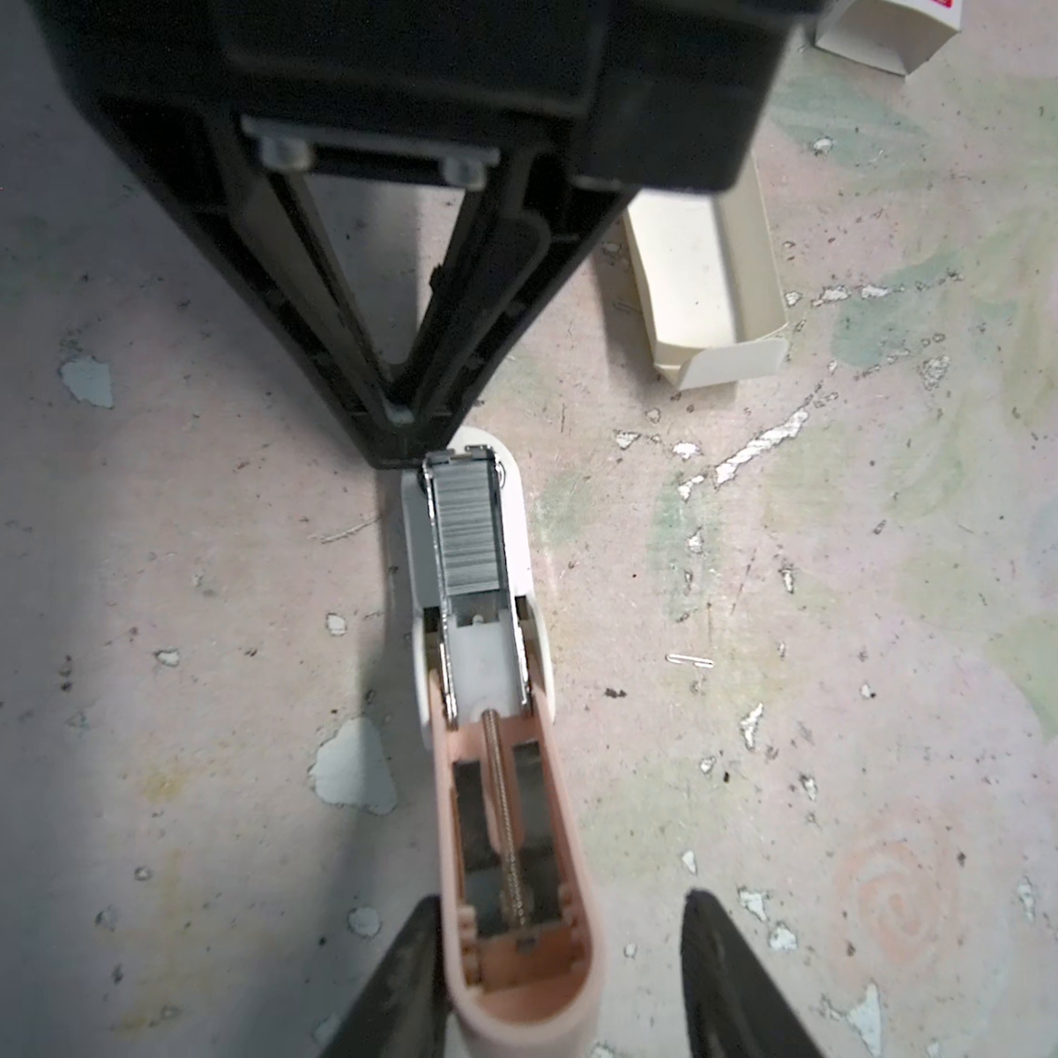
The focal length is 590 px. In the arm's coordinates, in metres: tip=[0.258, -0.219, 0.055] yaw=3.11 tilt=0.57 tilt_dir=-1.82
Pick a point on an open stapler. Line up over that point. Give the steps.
Open stapler: at (517, 549)
Going straight down, the gripper lands at: (558, 922)
Gap right in the image ≈ -0.005 m
Gap up in the image ≈ 0.060 m
Image right, in the arm's axes = (cos(yaw), sin(yaw)) = (cos(3.11), sin(3.11)) = (-1.000, 0.032)
Image up, in the arm's axes = (-sin(yaw), cos(yaw)) = (-0.032, -1.000)
Move = gap right × image right + gap up × image up = -0.005 × (-1.000, 0.032) + 0.060 × (-0.032, -1.000) = (0.003, -0.060) m
Goal = tip + move = (0.258, -0.219) + (0.003, -0.060) = (0.261, -0.279) m
Distance to move = √(0.003² + (-0.060)²) = 0.060 m
Already lined up (within 0.02 m)? 0.060 ≥ 0.02, so no
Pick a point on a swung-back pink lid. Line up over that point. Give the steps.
Swung-back pink lid: at (518, 1002)
Going straight down, the gripper lands at: (558, 922)
Gap right in the image ≈ -0.008 m
Gap up in the image ≈ -0.002 m
Image right, in the arm's axes = (cos(yaw), sin(yaw)) = (cos(3.11), sin(3.11)) = (-1.000, 0.032)
Image up, in the arm's axes = (-sin(yaw), cos(yaw)) = (-0.032, -1.000)
Move = gap right × image right + gap up × image up = -0.008 × (-1.000, 0.032) + (-0.002) × (-0.032, -1.000) = (0.008, 0.002) m
Goal = tip + move = (0.258, -0.219) + (0.008, 0.002) = (0.266, -0.217) m
Distance to move = √(0.008² + 0.002²) = 0.008 m
Already lined up (within 0.02 m)? 0.008 < 0.02, so yes
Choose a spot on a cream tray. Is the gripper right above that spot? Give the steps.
Cream tray: at (711, 285)
Going straight down, the gripper lands at: (558, 922)
Gap right in the image ≈ 0.047 m
Gap up in the image ≈ 0.129 m
Image right, in the arm's axes = (cos(yaw), sin(yaw)) = (cos(3.11), sin(3.11)) = (-1.000, 0.032)
Image up, in the arm's axes = (-sin(yaw), cos(yaw)) = (-0.032, -1.000)
Move = gap right × image right + gap up × image up = 0.047 × (-1.000, 0.032) + 0.129 × (-0.032, -1.000) = (-0.051, -0.127) m
Goal = tip + move = (0.258, -0.219) + (-0.051, -0.127) = (0.207, -0.346) m
Distance to move = √((-0.051)² + (-0.127)²) = 0.137 m
Lined up (within 0.02 m)? 0.137 ≥ 0.02, so no
